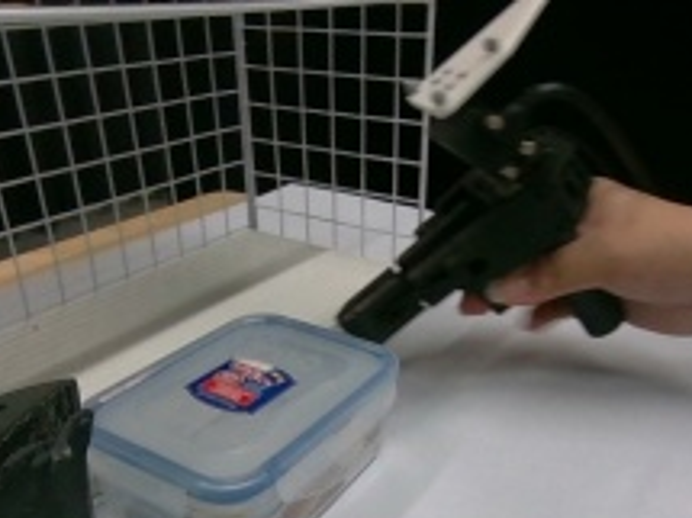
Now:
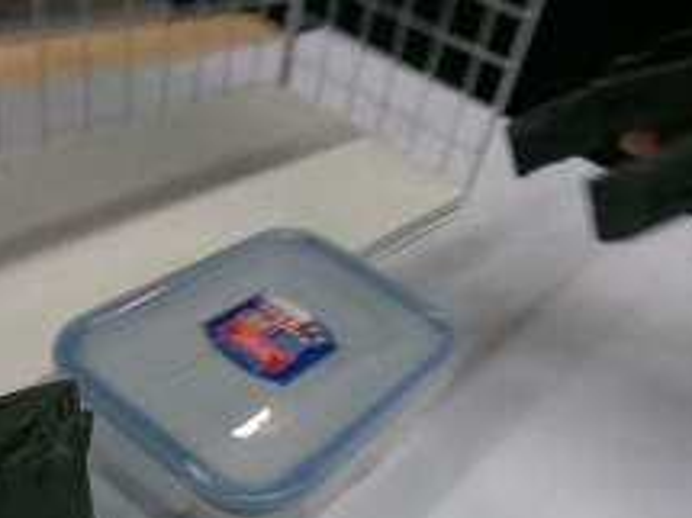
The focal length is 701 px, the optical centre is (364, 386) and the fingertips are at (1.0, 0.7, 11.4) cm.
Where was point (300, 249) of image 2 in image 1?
[262, 326]
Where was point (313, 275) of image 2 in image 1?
[273, 340]
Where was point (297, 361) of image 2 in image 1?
[263, 396]
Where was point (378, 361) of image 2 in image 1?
[330, 386]
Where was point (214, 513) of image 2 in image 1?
[204, 508]
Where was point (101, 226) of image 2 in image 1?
[111, 353]
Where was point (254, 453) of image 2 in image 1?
[232, 458]
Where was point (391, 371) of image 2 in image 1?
[341, 390]
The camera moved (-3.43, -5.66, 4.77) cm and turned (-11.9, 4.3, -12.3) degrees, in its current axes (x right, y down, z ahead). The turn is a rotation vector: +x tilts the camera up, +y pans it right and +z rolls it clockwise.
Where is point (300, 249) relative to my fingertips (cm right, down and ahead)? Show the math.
In image 1: (262, 326)
Lens distortion: small
Without the rotation = (262, 326) rotated by (11.9, -4.3, 12.3) degrees = (234, 146)
Parallax in y = 146 − 249 = -103 px
Pixels from centre = 146 − 386 = -240 px
Depth = (focal length × move down − pixels from centre × move ahead) / parallax = (701 × (-5.66) − (-240) × 4.77) / (-103) = (-3967.66 − (-1144.8)) / (-103) = -2822.86 / (-103) = 27.4 cm
Right of the camera = (x − centre x) × depth / focal length = (300 − 364) × 27.4 / 701 = -2.5 cm
Down from the camera = (y − centre y) × depth / focal length = (249 − 386) × 27.4 / 701 = -5.4 cm
Offset = (right, down, depth) − fingertips = (-2.5, -5.4, 27.4) − (1.0, 0.7, 11.4) = (-3.5, -6.1, 16.0) cm
Would closing now pinch that exact spot? no
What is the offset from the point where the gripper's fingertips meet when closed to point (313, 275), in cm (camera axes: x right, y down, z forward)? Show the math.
In image 1: (273, 340)
Lens distortion: small
Without the rotation = (273, 340) rotated by (11.9, -4.3, 12.3) degrees = (243, 164)
Parallax in y = 164 − 275 = -111 px
Pixels from centre = 164 − 386 = -222 px
Depth = (focal length × move down − pixels from centre × move ahead) / parallax = (701 × (-5.66) − (-222) × 4.77) / (-111) = (-3967.66 − (-1058.94)) / (-111) = -2908.72 / (-111) = 26.2 cm
Right of the camera = (x − centre x) × depth / focal length = (313 − 364) × 26.2 / 701 = -1.9 cm
Down from the camera = (y − centre y) × depth / focal length = (275 − 386) × 26.2 / 701 = -4.1 cm
Offset = (right, down, depth) − fingertips = (-1.9, -4.1, 26.2) − (1.0, 0.7, 11.4) = (-2.9, -4.8, 14.8) cm
Would closing now pinch that exact spot? no
